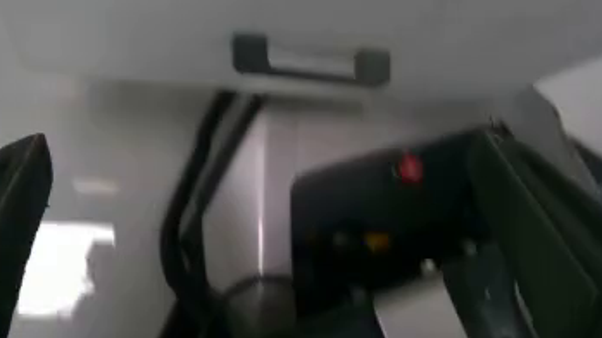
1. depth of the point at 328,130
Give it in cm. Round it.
57 centimetres
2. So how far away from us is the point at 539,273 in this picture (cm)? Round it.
10 centimetres
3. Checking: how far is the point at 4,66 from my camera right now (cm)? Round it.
69 centimetres
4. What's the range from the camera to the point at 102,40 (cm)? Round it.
33 centimetres
